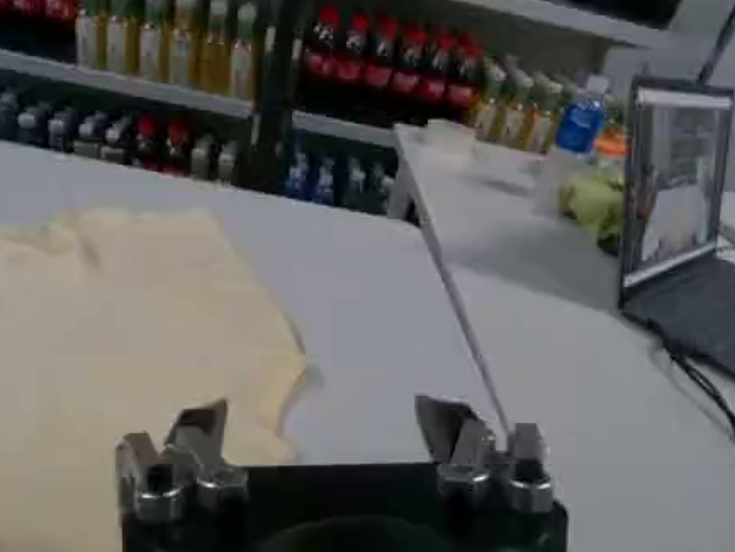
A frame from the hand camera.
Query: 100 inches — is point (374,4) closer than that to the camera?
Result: Yes
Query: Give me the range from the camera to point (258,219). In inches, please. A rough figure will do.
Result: 25 inches
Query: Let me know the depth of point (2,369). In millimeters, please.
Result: 335 millimeters
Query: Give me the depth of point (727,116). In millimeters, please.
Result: 858 millimeters
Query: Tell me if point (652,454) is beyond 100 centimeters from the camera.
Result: No
